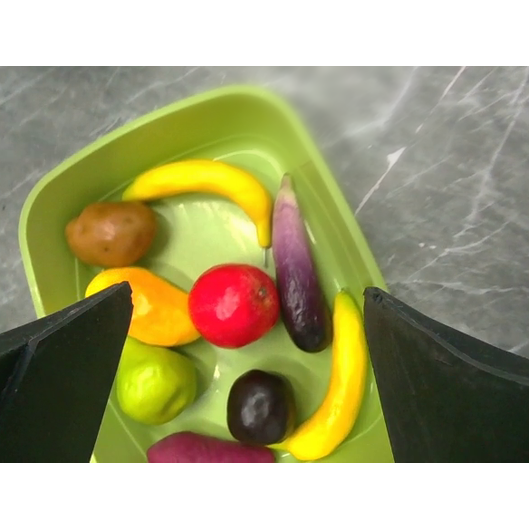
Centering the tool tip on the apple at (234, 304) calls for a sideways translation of 1.6 centimeters left.
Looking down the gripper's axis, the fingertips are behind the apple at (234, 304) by 8.9 centimeters.
